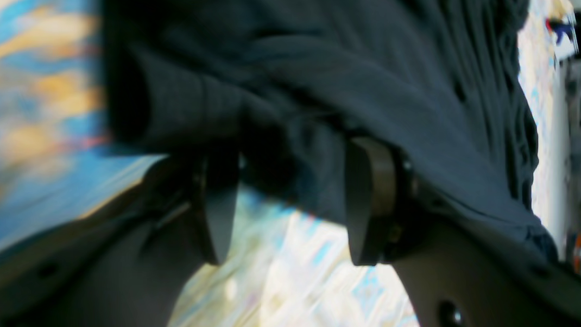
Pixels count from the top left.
Prompt: what depth is the spot at (26, 152) at
Response: 7.6 cm

Prompt: Would the spot at (95, 237) be more than 9.7 cm from the camera in this shot?
Response: no

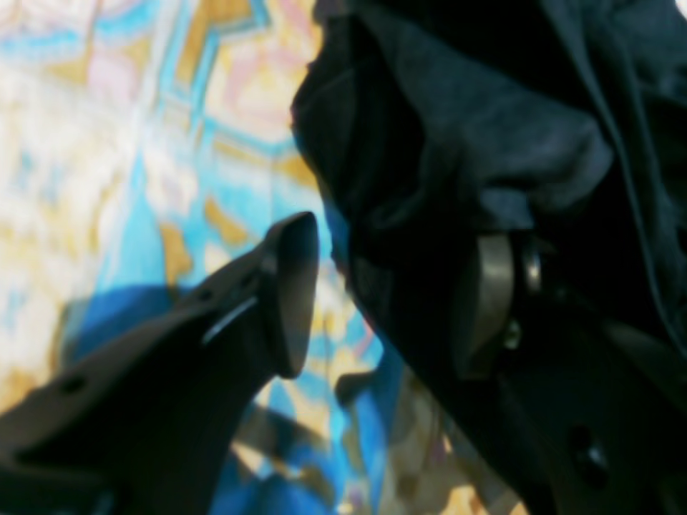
Prompt: what depth is the spot at (486, 265) at
Response: 8.0 cm

Prompt: Would the spot at (123, 204) be more than 25 cm from the camera in this shot?
Response: no

